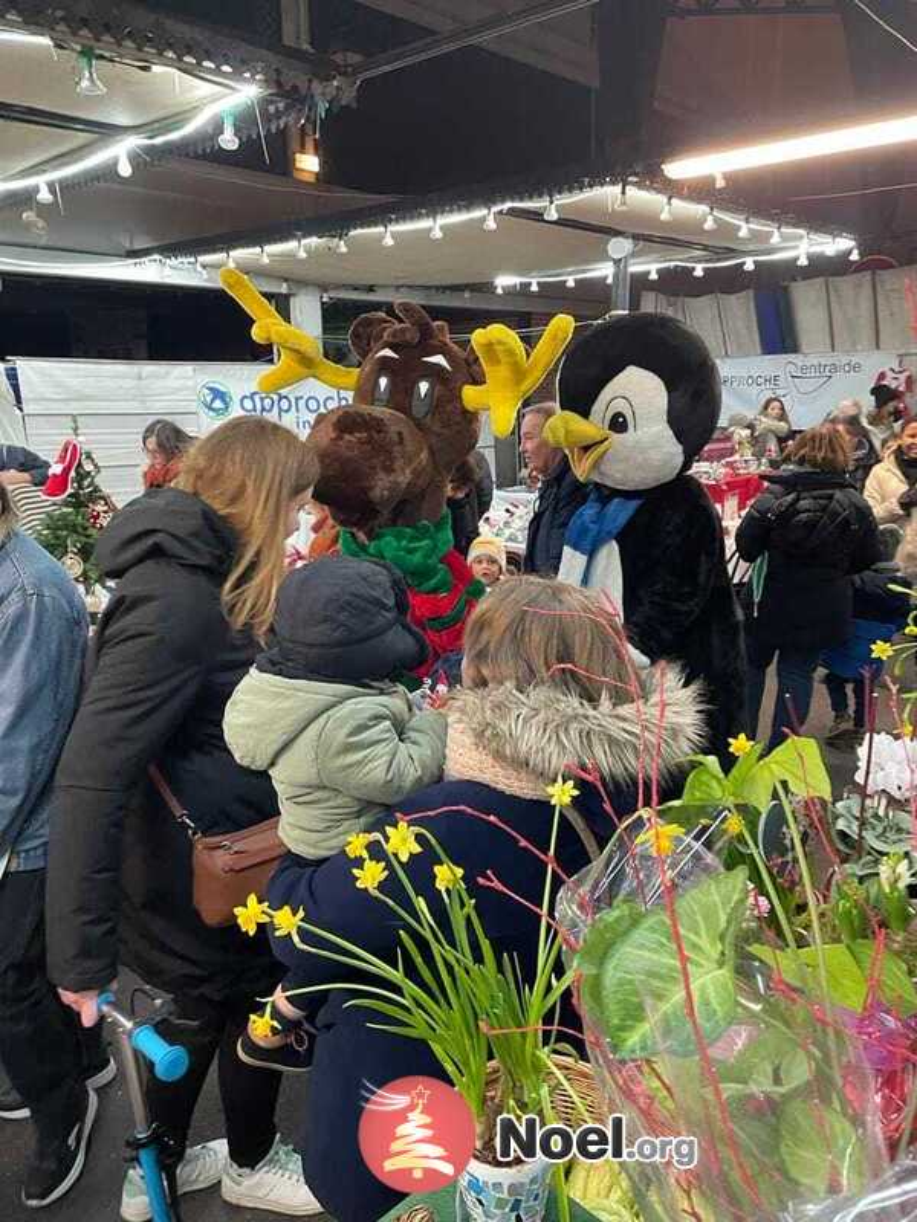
Operator: Along the viewing direction, how far away is the blue scarf at 599,524?
Robot: around 10.9 feet
Operator: How far would I have to move to get from the child in green jacket at 333,726 to the spot at pixel 448,371 in a straight line?
Robot: around 5.3 feet
Operator: Estimate the camera's range to the child in green jacket at 333,726.
Robot: around 7.3 feet
